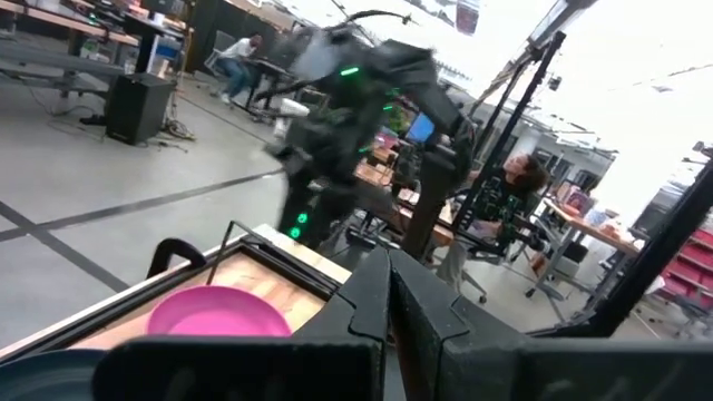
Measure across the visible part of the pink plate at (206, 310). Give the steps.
Actual span ~ 17.7 cm
Edges: (155, 309), (279, 312)
Span in the image = sqrt((279 - 155)**2 + (312 - 309)**2) = 124 px
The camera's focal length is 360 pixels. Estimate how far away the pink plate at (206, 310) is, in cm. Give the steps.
Distance from the camera = focal length * actual span / span in the image = 360 * 17.7 / 124 = 51.4 cm
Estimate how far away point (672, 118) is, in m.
4.134
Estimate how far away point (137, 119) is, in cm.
335.8
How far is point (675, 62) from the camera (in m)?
4.005
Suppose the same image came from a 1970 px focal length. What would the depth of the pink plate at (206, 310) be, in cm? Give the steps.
Distance from the camera = focal length * actual span / span in the image = 1970 * 17.7 / 124 = 281.2 cm
